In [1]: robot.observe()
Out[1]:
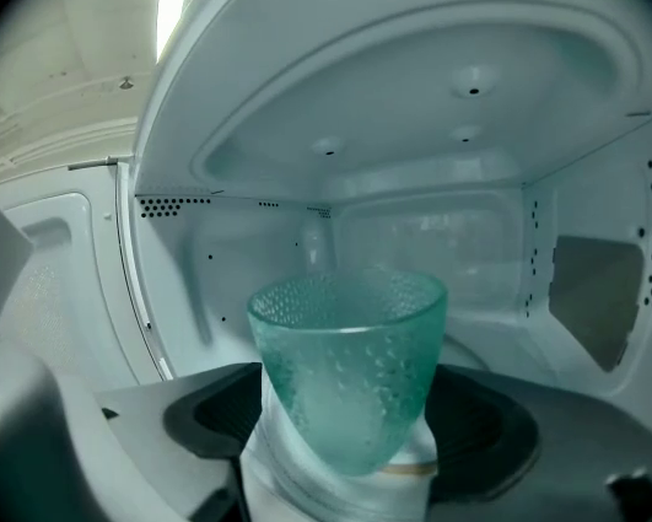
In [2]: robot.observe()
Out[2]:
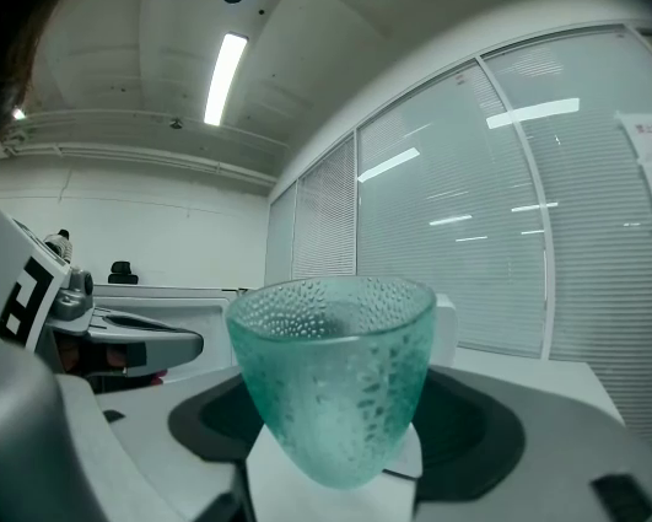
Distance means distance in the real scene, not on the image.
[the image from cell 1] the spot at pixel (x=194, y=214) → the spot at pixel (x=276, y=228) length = 10.3 cm
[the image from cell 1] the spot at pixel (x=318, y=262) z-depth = 29.6 cm
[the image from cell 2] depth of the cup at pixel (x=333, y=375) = 4.3 cm
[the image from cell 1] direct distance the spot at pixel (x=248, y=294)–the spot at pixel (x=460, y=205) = 27.4 cm
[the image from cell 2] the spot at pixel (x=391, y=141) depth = 114.9 cm
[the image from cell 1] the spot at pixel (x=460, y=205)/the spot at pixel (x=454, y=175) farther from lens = the spot at pixel (x=460, y=205)
